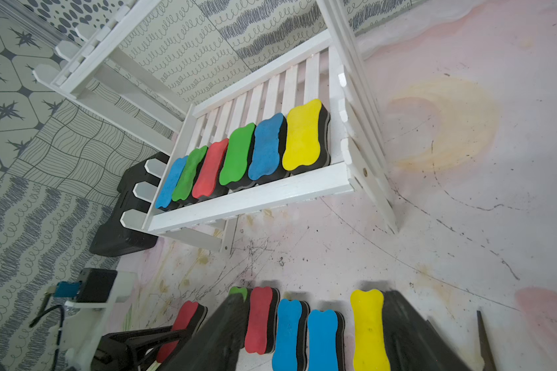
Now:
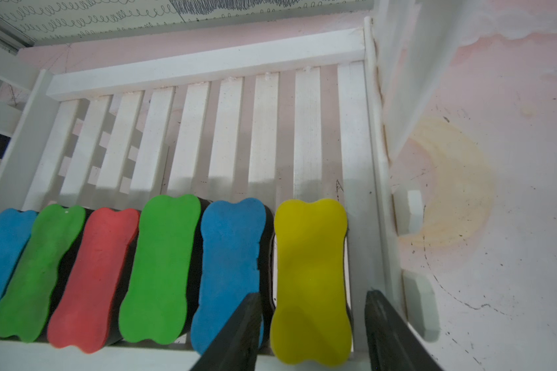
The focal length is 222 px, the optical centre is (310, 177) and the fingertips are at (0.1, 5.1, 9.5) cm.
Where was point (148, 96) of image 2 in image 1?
[235, 100]
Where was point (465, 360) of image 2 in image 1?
[482, 253]
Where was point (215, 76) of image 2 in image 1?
[265, 78]
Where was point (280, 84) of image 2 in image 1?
[299, 69]
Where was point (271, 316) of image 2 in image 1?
[283, 153]
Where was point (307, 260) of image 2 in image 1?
[300, 126]
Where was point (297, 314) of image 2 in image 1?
[295, 148]
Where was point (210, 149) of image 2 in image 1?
[263, 110]
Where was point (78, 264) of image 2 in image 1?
[204, 165]
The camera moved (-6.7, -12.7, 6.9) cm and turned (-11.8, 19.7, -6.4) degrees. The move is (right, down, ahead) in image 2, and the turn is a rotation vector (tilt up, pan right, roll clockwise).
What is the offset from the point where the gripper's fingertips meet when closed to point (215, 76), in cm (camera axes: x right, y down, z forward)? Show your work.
In image 1: (265, 78)
Lens distortion: small, but non-square pixels can throw off triangulation
Depth by eye ≈ 17.7 cm
Right of the camera ≈ -7.6 cm
Down from the camera ≈ -7.5 cm
Offset = (right, down, depth) - fingertips = (-7.6, -7.5, 17.7) - (0.1, 5.1, 9.5) = (-7.7, -12.6, 8.2) cm
Would closing now pinch that exact spot? no
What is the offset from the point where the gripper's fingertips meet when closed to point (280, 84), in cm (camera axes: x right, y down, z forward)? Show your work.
In image 1: (299, 69)
Lens distortion: small, but non-square pixels can throw off triangulation
Depth by eye ≈ 17.1 cm
Right of the camera ≈ -2.3 cm
Down from the camera ≈ -6.7 cm
Offset = (right, down, depth) - fingertips = (-2.3, -6.7, 17.1) - (0.1, 5.1, 9.5) = (-2.4, -11.8, 7.6) cm
Would closing now pinch that exact spot? no
